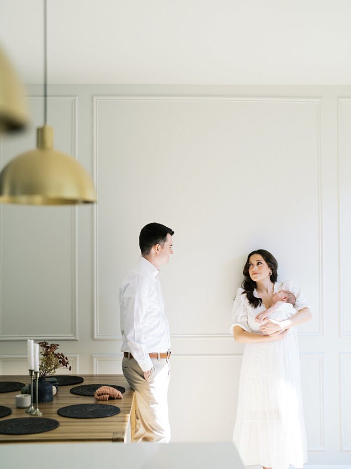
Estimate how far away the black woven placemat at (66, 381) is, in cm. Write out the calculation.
Edges: (46, 380), (83, 380)
Physical span: about 23.6 cm
Apparent span = 83 - 46 = 37 px
Focal length: about 500 px
Distance from the camera = focal length * physical span / apparent span = 500 * 23.6 / 37 = 318.9 cm
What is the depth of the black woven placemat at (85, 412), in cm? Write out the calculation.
Edges: (57, 412), (120, 410)
Physical span: about 31.0 cm
Apparent span = sqrt((120 - 57)^2 + (412 - 410)^2) = 63 px
Distance from the camera = focal length * physical span / apparent span = 500 * 31.0 / 63 = 246.0 cm
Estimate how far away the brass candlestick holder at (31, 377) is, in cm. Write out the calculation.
Edges: (33, 369), (29, 413)
Physical span: about 21.3 cm
Apparent span = sqrt((33 - 29)^2 + (413 - 369)^2) = 44 px
Distance from the camera = focal length * physical span / apparent span = 500 * 21.3 / 44 = 242.0 cm
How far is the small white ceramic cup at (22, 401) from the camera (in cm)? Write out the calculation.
Edges: (15, 401), (30, 401)
Physical span: about 7.9 cm
Apparent span = 30 - 15 = 15 px
Distance from the camera = focal length * physical span / apparent span = 500 * 7.9 / 15 = 263.3 cm
